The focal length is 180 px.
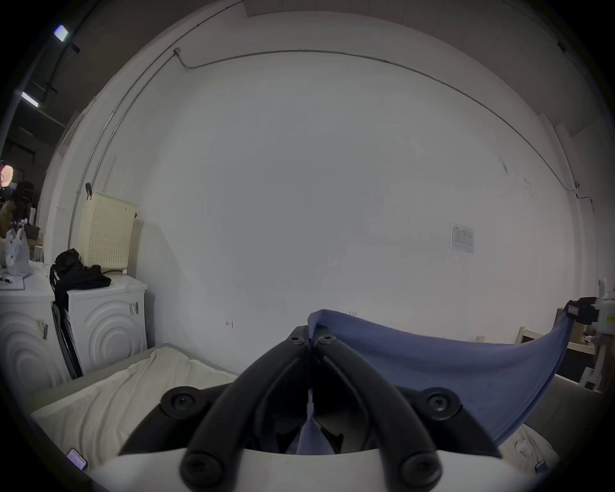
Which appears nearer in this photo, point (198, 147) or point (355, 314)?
point (355, 314)

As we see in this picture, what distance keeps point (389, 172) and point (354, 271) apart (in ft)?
1.970

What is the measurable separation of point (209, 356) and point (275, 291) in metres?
0.641

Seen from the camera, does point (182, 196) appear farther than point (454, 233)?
Yes

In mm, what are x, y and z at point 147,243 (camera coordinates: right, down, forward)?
(-1166, -22, 990)

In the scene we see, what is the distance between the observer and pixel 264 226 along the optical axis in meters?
0.941

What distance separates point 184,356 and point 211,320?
0.930ft

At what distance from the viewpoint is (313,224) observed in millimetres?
927

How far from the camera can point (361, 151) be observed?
0.949m

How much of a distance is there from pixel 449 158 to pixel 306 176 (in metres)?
1.007

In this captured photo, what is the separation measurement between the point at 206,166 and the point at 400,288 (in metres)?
1.388

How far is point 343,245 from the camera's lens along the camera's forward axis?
35.75 inches

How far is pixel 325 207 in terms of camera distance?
931 millimetres

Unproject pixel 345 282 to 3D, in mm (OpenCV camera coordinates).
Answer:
(191, 178, 891)

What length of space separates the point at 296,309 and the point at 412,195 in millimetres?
895

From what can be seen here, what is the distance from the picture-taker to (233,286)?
3.030 ft

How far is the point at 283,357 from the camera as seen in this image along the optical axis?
74mm

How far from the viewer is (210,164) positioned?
1004 millimetres

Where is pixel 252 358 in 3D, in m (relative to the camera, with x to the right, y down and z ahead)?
(-0.311, 0.636, 0.876)

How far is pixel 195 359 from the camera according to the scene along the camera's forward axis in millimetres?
777
